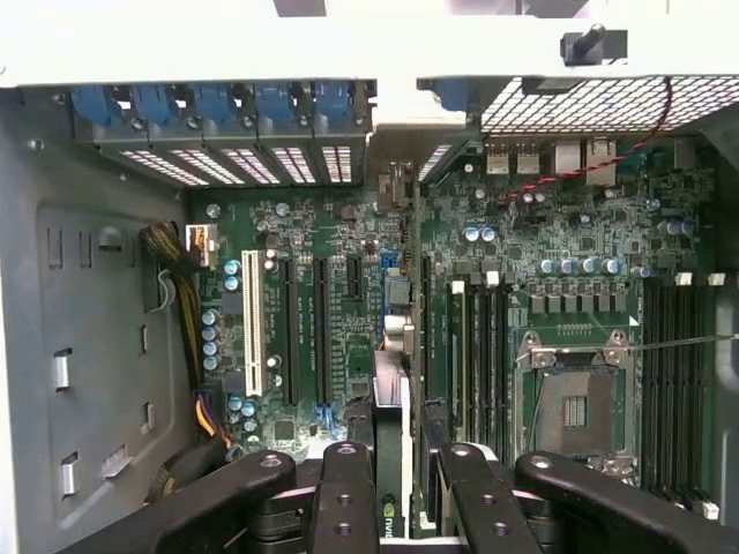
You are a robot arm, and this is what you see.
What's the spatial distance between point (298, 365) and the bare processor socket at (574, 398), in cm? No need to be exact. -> 17 cm
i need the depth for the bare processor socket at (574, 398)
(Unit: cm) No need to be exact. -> 29 cm
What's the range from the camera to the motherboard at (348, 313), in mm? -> 280 mm
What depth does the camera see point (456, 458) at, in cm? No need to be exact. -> 10 cm
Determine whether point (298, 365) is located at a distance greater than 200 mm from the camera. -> yes
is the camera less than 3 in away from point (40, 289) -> no
